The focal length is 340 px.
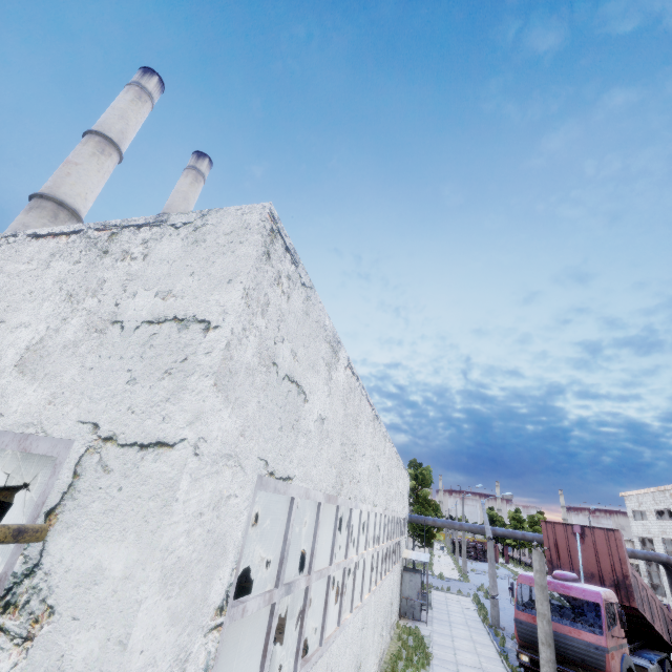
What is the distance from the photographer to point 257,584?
16.8 metres

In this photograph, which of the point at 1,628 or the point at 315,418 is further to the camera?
the point at 315,418

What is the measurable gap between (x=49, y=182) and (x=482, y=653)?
3389 centimetres

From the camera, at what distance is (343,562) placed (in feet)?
23.9

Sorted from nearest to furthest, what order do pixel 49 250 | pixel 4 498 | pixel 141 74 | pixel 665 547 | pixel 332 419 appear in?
pixel 4 498, pixel 49 250, pixel 332 419, pixel 141 74, pixel 665 547

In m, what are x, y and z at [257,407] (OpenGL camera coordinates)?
(-0.84, -0.77, -3.61)

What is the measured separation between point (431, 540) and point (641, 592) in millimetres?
17309

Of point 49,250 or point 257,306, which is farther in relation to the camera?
point 49,250

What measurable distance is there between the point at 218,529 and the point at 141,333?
2.01m

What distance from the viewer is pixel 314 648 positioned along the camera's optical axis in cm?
580

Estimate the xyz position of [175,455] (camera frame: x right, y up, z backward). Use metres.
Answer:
(-1.26, -0.94, -2.64)

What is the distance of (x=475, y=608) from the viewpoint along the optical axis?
78.5 feet

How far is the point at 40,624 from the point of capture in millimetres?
2289

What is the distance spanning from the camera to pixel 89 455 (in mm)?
2842

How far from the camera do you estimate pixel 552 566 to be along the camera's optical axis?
50.8ft

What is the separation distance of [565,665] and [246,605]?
46.7 ft

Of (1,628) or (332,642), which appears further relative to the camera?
(332,642)

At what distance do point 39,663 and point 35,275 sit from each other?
13.6 ft

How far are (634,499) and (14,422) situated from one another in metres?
53.2

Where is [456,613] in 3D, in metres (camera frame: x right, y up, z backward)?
(7.88, -18.20, -22.02)

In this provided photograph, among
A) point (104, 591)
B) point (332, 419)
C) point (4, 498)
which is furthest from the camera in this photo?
point (332, 419)

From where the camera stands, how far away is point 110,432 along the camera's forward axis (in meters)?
2.90

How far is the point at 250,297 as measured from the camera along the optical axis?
3.45 m
